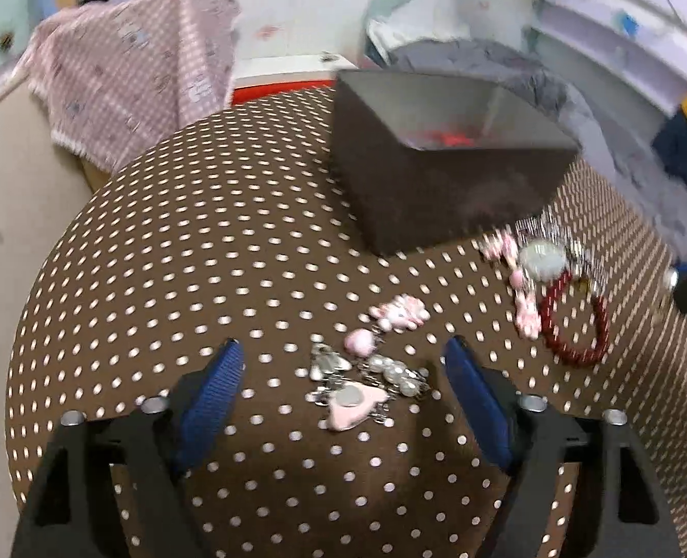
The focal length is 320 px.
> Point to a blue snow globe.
I don't see any blue snow globe in this image.
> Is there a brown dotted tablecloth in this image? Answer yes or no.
Yes.
